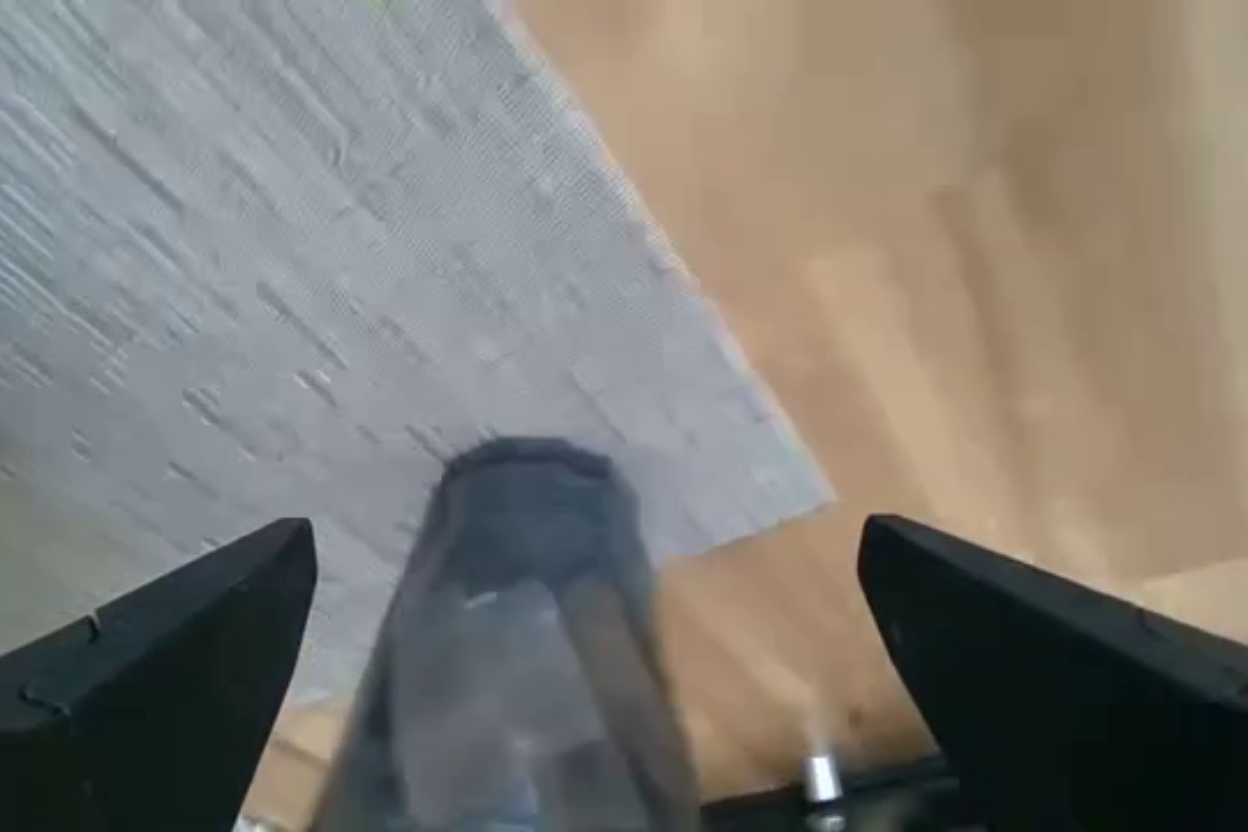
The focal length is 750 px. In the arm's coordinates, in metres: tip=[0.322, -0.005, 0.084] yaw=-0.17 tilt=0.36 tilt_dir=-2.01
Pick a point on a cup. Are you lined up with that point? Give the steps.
Cup: pixel (521, 625)
Going straight down, the gripper lands at: (609, 246)
Gap right in the image: about -0.014 m
Gap up in the image: about -0.062 m
Image right, in the arm's axes = (cos(yaw), sin(yaw)) = (cos(-0.17), sin(-0.17)) = (0.986, -0.169)
Image up, in the arm's axes = (-sin(yaw), cos(yaw)) = (0.169, 0.986)
Move = gap right * image right + gap up * image up = -0.014 * (0.986, -0.169) + (-0.062) * (0.169, 0.986) = (-0.024, -0.059) m
New position = tip + move = (0.322, -0.005) + (-0.024, -0.059) = (0.298, -0.064) m
Distance to move = sqrt((-0.024)^2 + (-0.059)^2) = 0.064 m
Lined up (within 0.02 m)? 0.064 >= 0.02, so no
